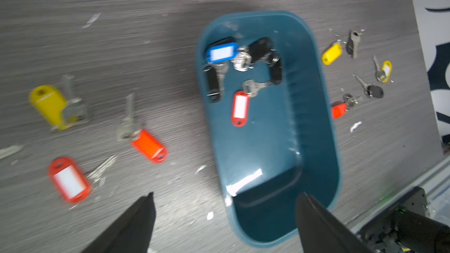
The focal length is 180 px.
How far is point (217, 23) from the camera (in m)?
0.19
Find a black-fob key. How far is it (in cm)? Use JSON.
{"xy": [213, 84], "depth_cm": 23.4}
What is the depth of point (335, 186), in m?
0.23
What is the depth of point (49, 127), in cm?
18.8
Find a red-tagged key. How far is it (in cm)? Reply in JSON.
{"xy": [73, 185], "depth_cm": 18.7}
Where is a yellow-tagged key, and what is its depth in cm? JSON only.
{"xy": [47, 100], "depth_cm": 18.5}
